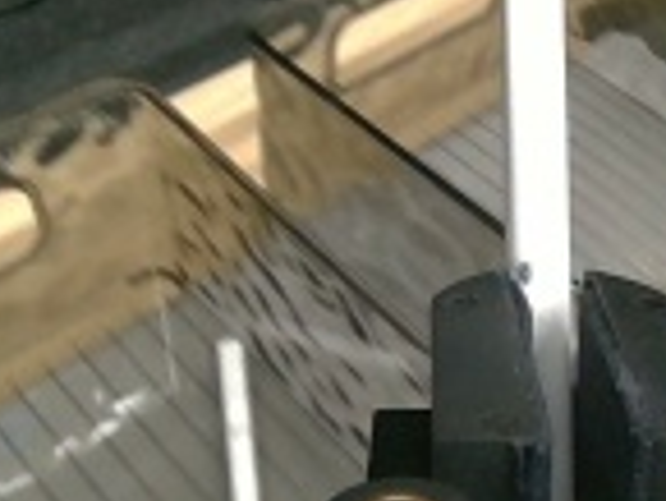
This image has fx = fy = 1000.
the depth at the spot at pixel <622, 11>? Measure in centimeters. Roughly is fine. 39 cm.
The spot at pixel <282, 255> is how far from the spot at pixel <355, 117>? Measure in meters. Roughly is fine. Roughly 0.04 m in a straight line.
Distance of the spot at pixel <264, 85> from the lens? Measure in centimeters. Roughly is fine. 30 cm or so.
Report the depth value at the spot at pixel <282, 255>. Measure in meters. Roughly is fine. 0.25 m, roughly.
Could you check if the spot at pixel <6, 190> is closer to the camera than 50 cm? Yep
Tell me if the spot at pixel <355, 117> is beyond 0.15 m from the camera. Yep
